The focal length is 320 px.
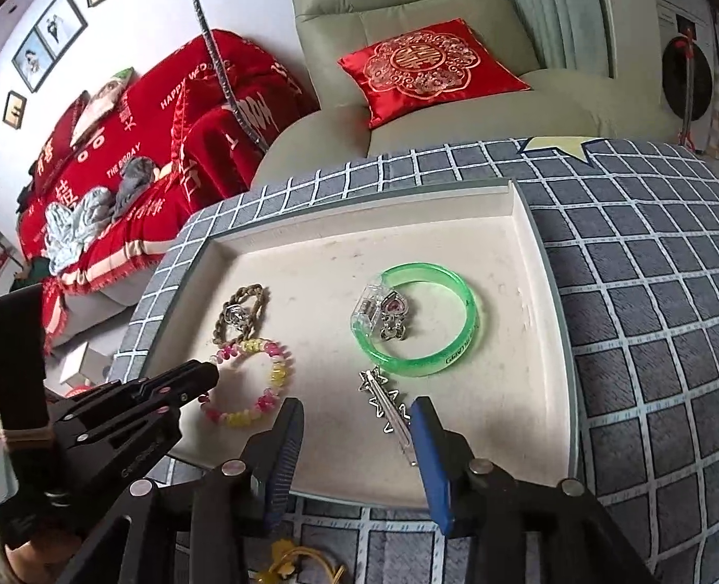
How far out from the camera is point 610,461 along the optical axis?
107mm

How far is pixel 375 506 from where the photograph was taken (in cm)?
11.2

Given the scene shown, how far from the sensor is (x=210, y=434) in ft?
0.628

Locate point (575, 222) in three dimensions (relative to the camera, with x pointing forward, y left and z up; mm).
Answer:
(208, -169, 59)

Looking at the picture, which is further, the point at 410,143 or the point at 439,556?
the point at 410,143

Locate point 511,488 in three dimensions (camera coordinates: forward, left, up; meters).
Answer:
(0.060, -0.037, -0.046)

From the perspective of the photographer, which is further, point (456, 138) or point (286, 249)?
point (456, 138)

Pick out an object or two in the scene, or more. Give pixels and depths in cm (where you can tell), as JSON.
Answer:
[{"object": "grey checked cloth", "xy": [649, 335]}, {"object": "cream tray", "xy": [363, 215], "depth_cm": 25.9}, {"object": "silver star hair clip", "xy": [389, 408], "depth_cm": 16.2}, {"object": "green bangle", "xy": [462, 335]}, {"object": "brown braided bracelet", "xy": [247, 297]}]

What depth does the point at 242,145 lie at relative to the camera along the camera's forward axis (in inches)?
28.94

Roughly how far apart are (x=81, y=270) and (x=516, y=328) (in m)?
1.609

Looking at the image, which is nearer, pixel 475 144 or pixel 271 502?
pixel 271 502

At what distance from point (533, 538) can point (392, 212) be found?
0.239 meters

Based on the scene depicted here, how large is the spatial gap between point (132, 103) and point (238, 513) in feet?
5.874

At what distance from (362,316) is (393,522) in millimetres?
118

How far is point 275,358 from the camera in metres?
0.210

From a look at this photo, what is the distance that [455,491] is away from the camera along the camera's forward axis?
0.062 metres

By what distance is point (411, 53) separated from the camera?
66.8cm

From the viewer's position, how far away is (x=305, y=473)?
0.513 feet
